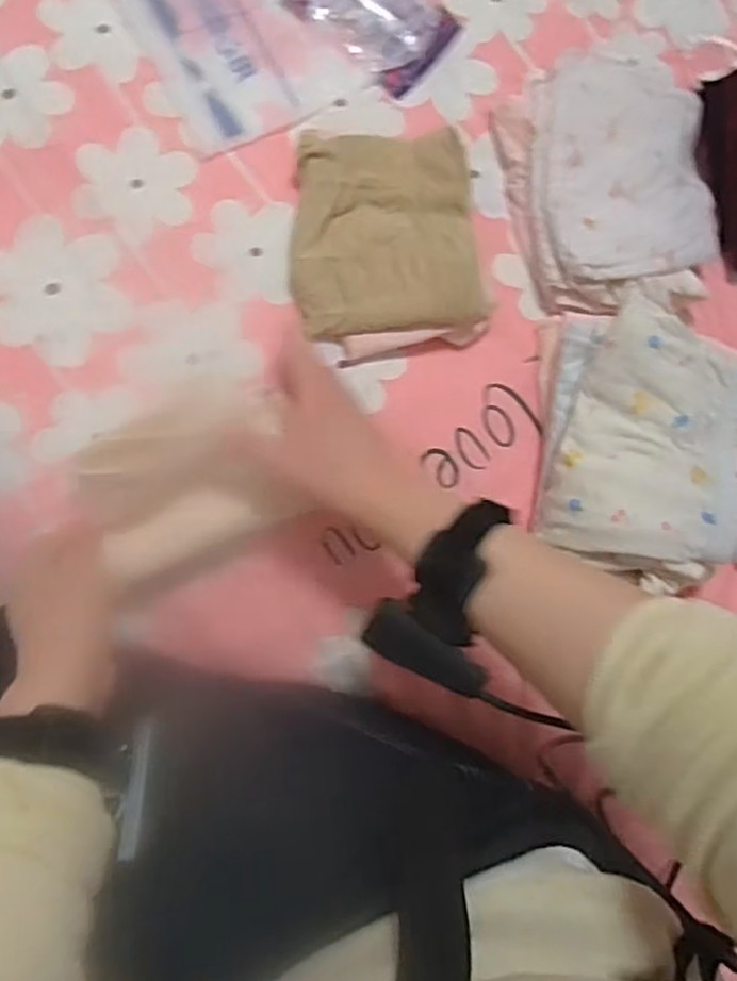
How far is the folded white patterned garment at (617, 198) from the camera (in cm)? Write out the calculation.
Edge pixels: (603, 52), (603, 313)
True size ≈ 18.6 cm
Apparent size = 313 - 52 = 261 px
Focal length ≈ 770 px
Distance = focal length * true size / apparent size = 770 * 18.6 / 261 = 54.9 cm
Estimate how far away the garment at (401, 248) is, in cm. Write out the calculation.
Edge pixels: (389, 137), (389, 333)
True size ≈ 13.4 cm
Apparent size = 333 - 137 = 196 px
Distance = focal length * true size / apparent size = 770 * 13.4 / 196 = 52.6 cm
